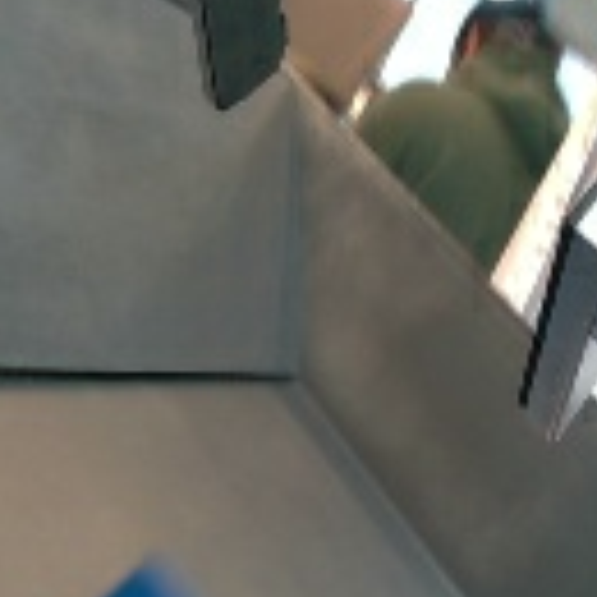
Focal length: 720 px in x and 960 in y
How far does the camera sit from the surface at (112, 475)? Use cm. A rough figure will do. Spell it out.
Thirty-nine centimetres
What's the range from the camera to the surface at (250, 273)? Use cm. A rough figure will do. Spell it out.
Fifty-eight centimetres
Find the distance between the surface at (149, 383) and the camera. Use cm. A rough figure will do. Spell it out.
Forty-seven centimetres
is the surface at (167, 264) further away than 20 centimetres from cam
Yes
I want to know how far the surface at (89, 176) is from the camera. Use cm. A rough figure will do. Spell it out.
Forty-five centimetres
quick q: the surface at (548, 594) under 30 centimetres from the cam?
No
The surface at (172, 392) is how far from the camera? Use cm. A rough figure will do. Spell it out.
Forty-eight centimetres
